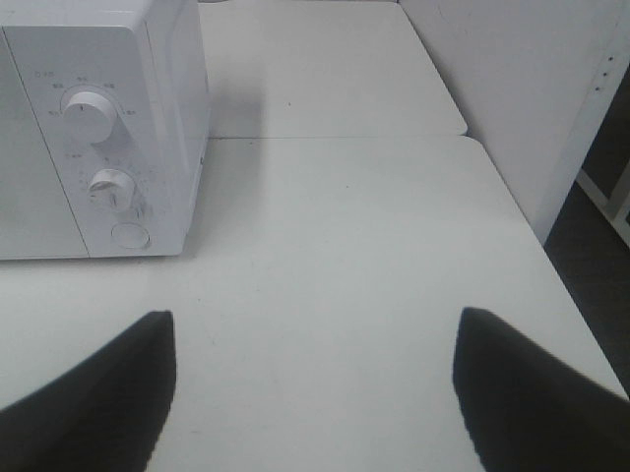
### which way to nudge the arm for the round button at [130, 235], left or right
left

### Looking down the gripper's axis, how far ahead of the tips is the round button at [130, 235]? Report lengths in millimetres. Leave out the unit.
352

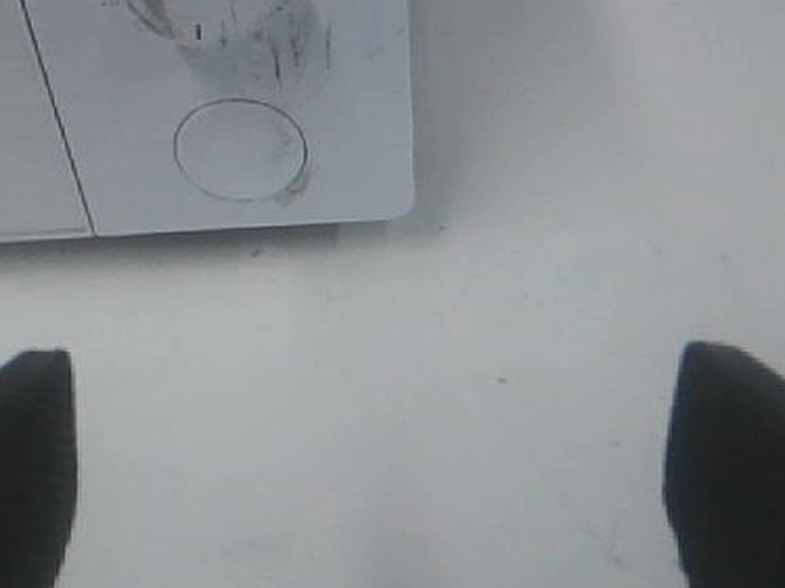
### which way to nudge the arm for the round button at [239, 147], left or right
left

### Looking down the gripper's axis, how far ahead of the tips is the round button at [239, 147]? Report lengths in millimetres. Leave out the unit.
163

